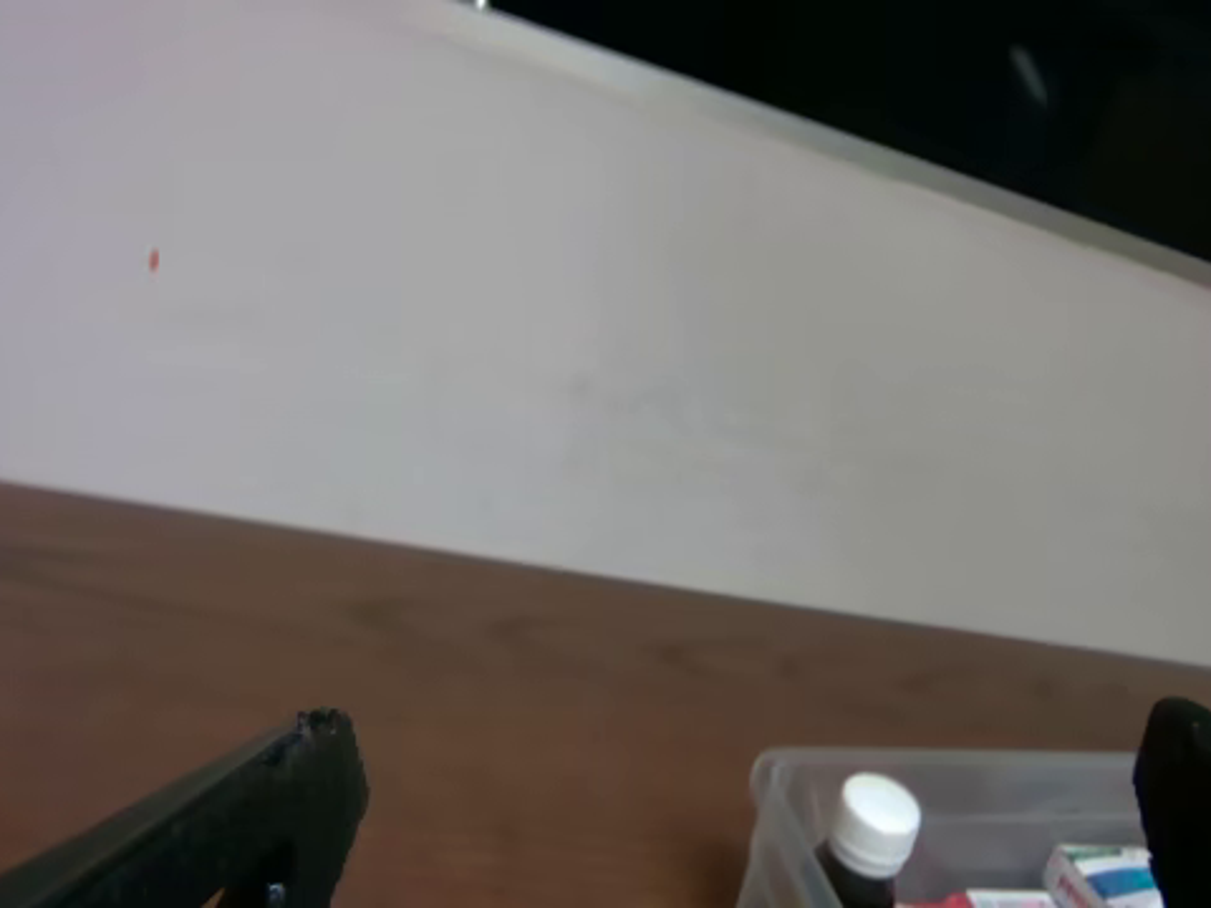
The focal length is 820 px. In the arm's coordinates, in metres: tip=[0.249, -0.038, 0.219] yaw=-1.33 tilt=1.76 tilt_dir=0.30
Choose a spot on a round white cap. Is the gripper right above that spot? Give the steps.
Round white cap: at (879, 810)
Where the gripper would land: below the image
Error right in the image ≈ 0.092 m
Error up in the image ≈ 0.163 m
Image right, in the arm's axes = (cos(yaw), sin(yaw)) = (cos(-1.33), sin(-1.33)) = (0.238, -0.971)
Image up, in the arm's axes = (-sin(yaw), cos(yaw)) = (0.971, 0.238)
Move = error right × image right + error up × image up = 0.092 × (0.238, -0.971) + 0.163 × (0.971, 0.238) = (0.180, -0.051) m
Goal = tip + move = (0.249, -0.038) + (0.180, -0.051) = (0.429, -0.089) m
Length of the move = √(0.180² + (-0.051)²) = 0.187 m
Lined up (within 0.02 m)? 0.187 ≥ 0.02, so no
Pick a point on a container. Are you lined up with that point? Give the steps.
Container: at (1012, 803)
Where the gripper would land: below the image
Error right in the image ≈ 0.191 m
Error up in the image ≈ 0.251 m
Image right, in the arm's axes = (cos(yaw), sin(yaw)) = (cos(-1.33), sin(-1.33)) = (0.238, -0.971)
Image up, in the arm's axes = (-sin(yaw), cos(yaw)) = (0.971, 0.238)
Move = error right × image right + error up × image up = 0.191 × (0.238, -0.971) + 0.251 × (0.971, 0.238) = (0.289, -0.126) m
Goal = tip + move = (0.249, -0.038) + (0.289, -0.126) = (0.538, -0.164) m
Length of the move = √(0.289² + (-0.126)²) = 0.315 m
Lined up (within 0.02 m)? 0.315 ≥ 0.02, so no
